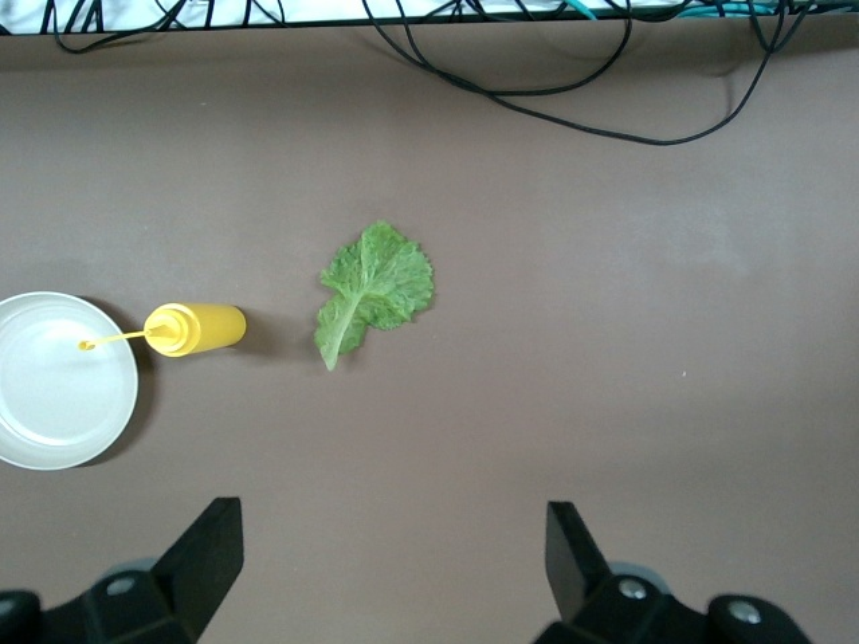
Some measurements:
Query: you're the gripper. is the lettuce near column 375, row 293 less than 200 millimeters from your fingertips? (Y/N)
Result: N
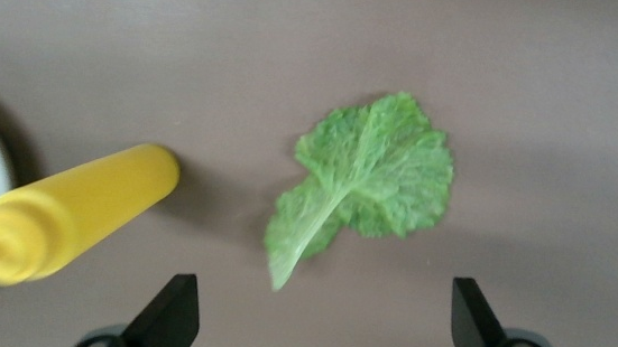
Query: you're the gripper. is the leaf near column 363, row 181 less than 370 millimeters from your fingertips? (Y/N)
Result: Y
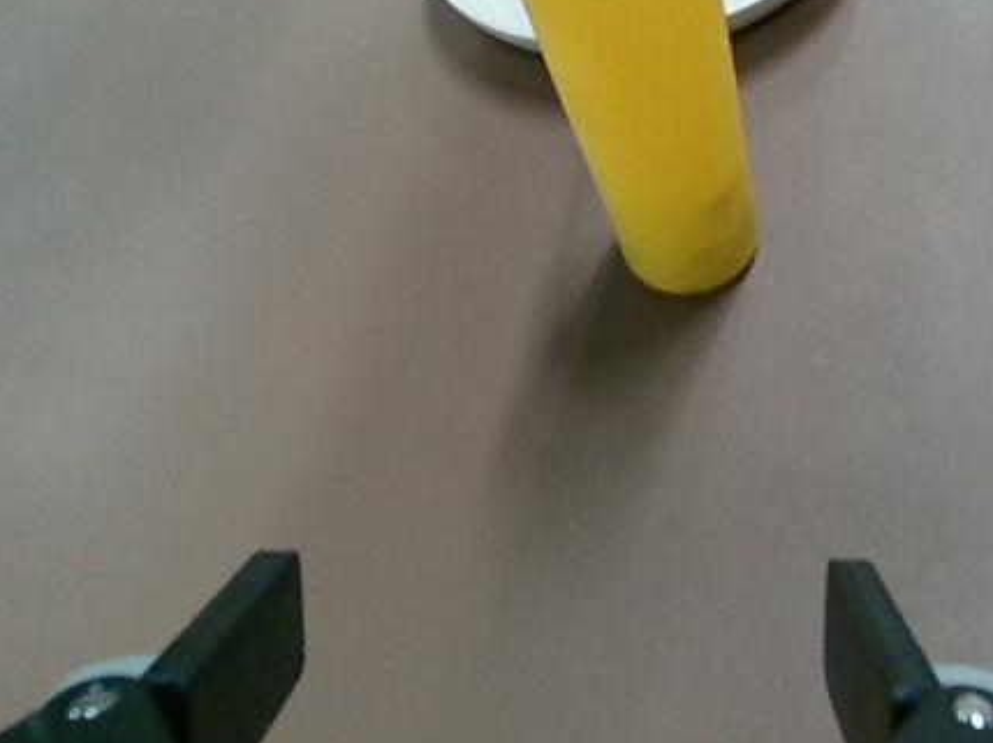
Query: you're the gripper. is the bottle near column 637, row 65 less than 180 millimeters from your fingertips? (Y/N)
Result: Y
